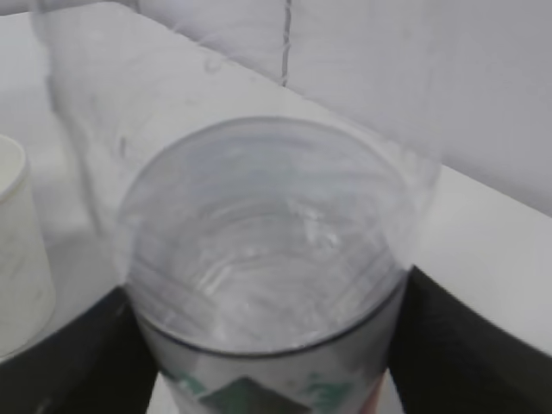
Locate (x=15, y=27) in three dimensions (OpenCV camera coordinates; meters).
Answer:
(-0.388, -0.242, 0.628)

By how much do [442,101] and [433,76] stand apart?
0.87 inches

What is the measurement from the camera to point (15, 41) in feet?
1.89

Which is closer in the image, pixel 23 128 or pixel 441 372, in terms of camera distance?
pixel 441 372

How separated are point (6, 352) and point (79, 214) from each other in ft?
0.35

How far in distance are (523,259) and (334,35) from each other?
25.0cm

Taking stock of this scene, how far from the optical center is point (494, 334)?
0.08m

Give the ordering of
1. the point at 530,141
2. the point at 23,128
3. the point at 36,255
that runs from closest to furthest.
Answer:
the point at 36,255 < the point at 530,141 < the point at 23,128

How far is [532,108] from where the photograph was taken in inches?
12.02

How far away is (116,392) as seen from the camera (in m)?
0.08

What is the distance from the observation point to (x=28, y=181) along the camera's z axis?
182 millimetres

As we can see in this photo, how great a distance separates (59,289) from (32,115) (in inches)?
9.38

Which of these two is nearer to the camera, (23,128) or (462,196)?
(462,196)

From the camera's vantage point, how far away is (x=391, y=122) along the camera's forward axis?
1.297 ft

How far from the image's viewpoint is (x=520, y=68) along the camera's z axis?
11.78 inches

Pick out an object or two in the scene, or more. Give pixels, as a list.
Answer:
- bottle (268, 250)

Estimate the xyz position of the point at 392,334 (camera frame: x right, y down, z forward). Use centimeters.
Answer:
(2.8, 3.6, 10.6)

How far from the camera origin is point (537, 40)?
0.28m
